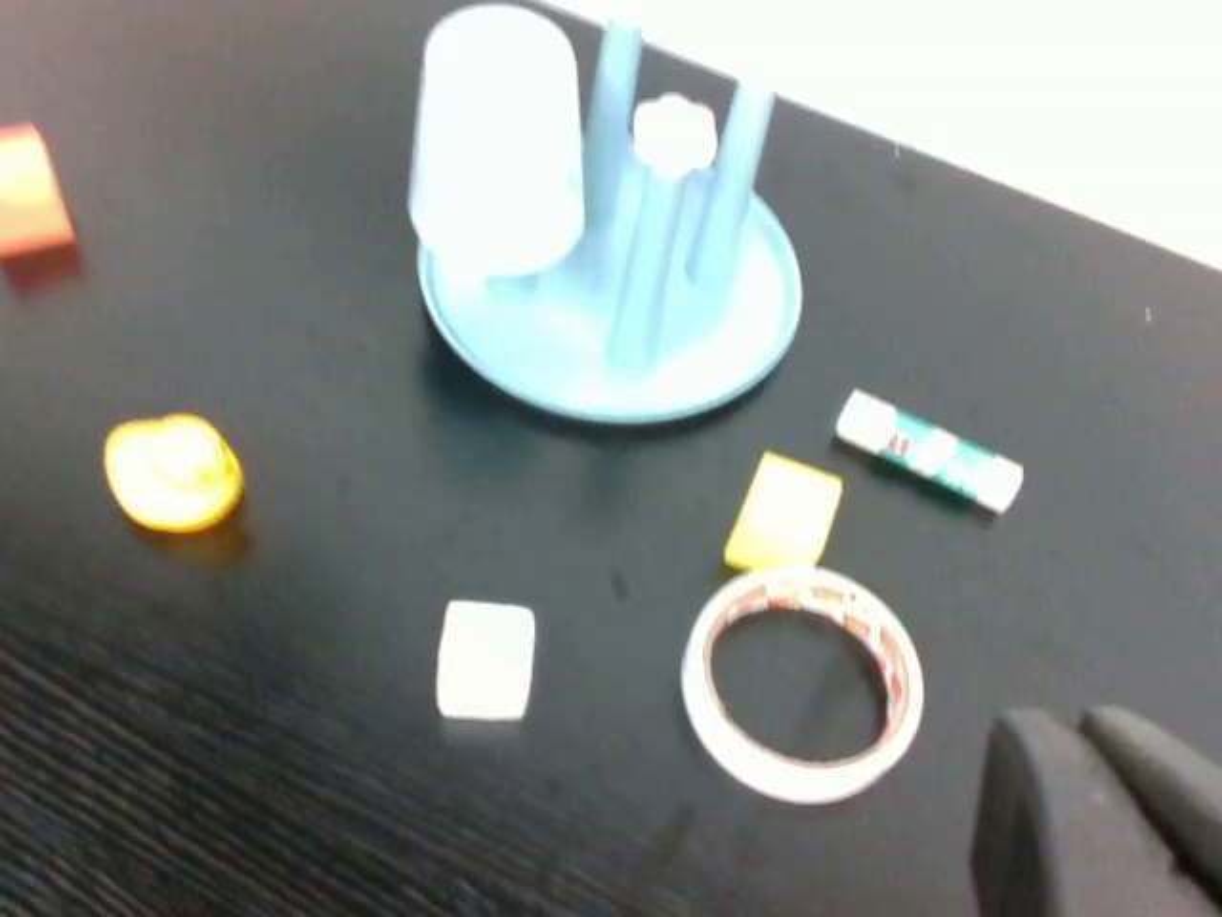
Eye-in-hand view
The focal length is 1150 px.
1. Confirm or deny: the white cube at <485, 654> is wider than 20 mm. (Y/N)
Y
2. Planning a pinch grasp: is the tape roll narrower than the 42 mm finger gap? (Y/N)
N
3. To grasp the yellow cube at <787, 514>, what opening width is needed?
approx. 36 mm
